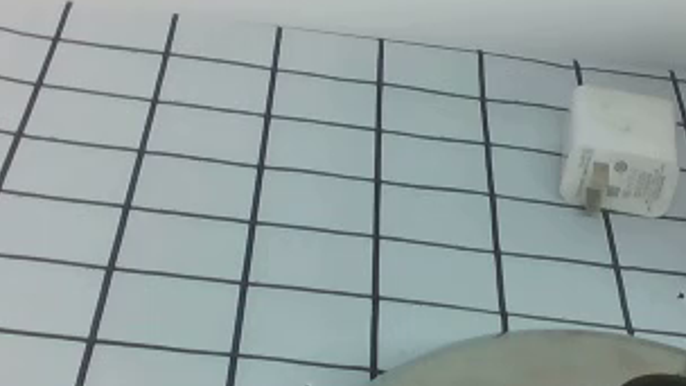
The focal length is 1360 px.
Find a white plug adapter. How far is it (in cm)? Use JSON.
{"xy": [623, 152], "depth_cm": 58.1}
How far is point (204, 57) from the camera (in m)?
0.652
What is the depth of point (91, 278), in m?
0.501
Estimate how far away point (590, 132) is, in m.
0.590
